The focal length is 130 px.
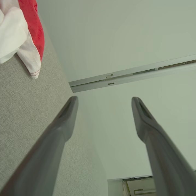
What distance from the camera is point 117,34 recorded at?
62.3 centimetres

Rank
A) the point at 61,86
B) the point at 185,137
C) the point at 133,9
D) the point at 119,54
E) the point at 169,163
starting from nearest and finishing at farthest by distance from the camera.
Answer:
1. the point at 169,163
2. the point at 61,86
3. the point at 133,9
4. the point at 119,54
5. the point at 185,137

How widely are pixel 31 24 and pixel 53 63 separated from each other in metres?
0.163

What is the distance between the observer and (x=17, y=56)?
221 millimetres

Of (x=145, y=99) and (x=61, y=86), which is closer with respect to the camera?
(x=61, y=86)

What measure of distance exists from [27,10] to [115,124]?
81.5 centimetres

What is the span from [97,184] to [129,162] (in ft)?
2.121

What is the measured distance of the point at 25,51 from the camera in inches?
8.43

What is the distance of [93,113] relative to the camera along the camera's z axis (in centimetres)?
86.5

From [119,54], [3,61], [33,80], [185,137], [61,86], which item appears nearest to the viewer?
[3,61]

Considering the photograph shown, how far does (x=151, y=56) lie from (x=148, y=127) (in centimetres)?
67.7

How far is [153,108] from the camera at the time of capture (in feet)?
2.684

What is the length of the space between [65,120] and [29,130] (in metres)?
0.174

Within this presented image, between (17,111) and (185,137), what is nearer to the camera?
(17,111)

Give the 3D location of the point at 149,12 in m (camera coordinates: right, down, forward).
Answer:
(0.229, -0.380, 0.571)

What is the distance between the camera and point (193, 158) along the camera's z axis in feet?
3.355

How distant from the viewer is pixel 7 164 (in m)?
0.176

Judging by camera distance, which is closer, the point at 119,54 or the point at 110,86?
the point at 119,54

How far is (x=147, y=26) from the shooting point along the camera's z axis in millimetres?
599

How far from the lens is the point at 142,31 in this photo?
61.1cm

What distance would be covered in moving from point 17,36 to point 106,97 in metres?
0.657

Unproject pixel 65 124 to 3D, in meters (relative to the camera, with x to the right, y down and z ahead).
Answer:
(-0.019, 0.016, 0.079)

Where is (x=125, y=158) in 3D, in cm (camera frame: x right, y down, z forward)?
(21.9, 47.7, 106.0)
